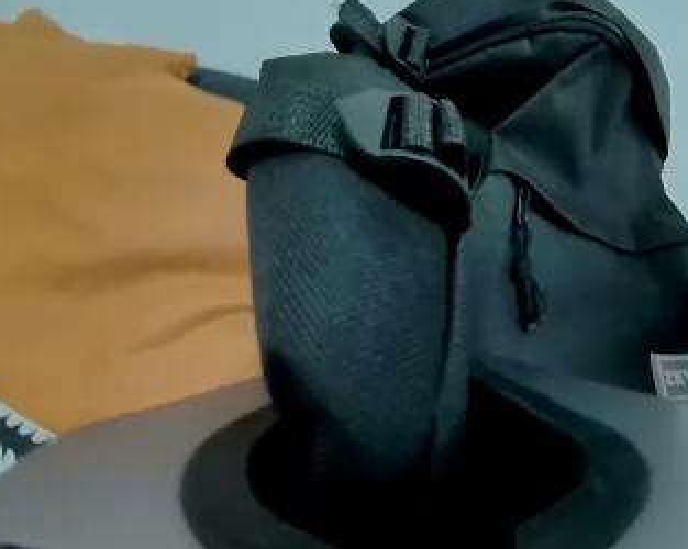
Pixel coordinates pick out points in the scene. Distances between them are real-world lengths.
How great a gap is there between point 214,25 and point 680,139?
37.73 inches

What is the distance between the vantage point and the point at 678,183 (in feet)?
1.72

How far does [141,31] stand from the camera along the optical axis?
420 millimetres

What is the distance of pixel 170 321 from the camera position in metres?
0.28

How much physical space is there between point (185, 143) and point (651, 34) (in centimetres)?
77.8

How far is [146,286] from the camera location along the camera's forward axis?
277 mm

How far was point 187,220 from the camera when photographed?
283 millimetres

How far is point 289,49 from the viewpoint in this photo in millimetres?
436

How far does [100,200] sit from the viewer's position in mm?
265

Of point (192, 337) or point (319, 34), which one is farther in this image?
point (319, 34)

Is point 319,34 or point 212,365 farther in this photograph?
point 319,34

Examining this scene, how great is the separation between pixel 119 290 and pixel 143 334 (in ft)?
0.14

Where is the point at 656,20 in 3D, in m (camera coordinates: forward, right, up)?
(0.324, 0.567, 0.441)

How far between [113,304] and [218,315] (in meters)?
0.09

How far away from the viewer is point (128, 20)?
1.338 feet

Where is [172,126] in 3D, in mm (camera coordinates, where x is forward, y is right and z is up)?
(289, -171, 135)

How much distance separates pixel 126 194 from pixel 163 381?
0.527ft

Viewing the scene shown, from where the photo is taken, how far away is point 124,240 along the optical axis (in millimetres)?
266

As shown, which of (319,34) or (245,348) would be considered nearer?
(245,348)

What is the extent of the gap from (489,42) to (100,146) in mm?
333

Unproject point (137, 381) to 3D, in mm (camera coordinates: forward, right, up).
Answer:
(263, -169, -92)
